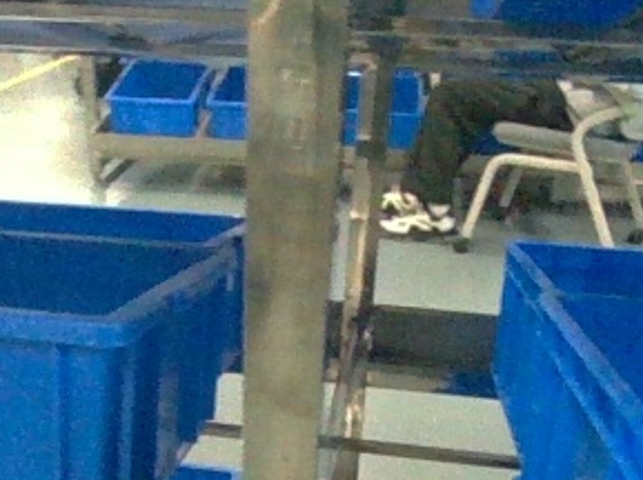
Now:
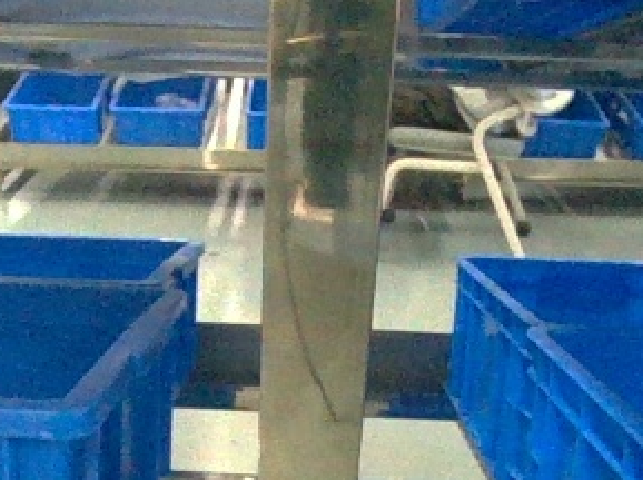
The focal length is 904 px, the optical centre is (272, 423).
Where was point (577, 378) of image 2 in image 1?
[563, 329]
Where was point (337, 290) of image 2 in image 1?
[303, 209]
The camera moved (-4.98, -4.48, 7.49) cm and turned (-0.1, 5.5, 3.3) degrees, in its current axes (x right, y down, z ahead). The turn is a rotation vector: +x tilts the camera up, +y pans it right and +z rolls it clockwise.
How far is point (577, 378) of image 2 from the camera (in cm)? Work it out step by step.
Match in image 1: (563, 329)
Lens distortion: small
Without the rotation = (563, 329) rotated by (0.1, -5.5, -3.3) degrees = (464, 316)
Disparity in x = 464 - 577 = -113 px
Pixels from centre = 464 - 272 = 192 px
Depth = (focal length · move right - pixels from centre · move ahead) / disparity = (904 · (-4.98) - 192 · 7.49) / (-113) = (-4501.92 - 1438.08) / (-113) = -5940 / (-113) = 52.6 cm
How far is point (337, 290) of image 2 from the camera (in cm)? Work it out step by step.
Match in image 1: (303, 209)
Lens distortion: small
Without the rotation = (303, 209) rotated by (0.1, -5.5, -3.3) degrees = (204, 208)
Disparity in x = 204 - 337 = -133 px
Pixels from centre = 204 - 272 = -68 px
Depth = (focal length · move right - pixels from centre · move ahead) / disparity = (904 · (-4.98) - (-68) · 7.49) / (-133) = (-4501.92 - (-509.32)) / (-133) = -3992.6 / (-133) = 30.0 cm
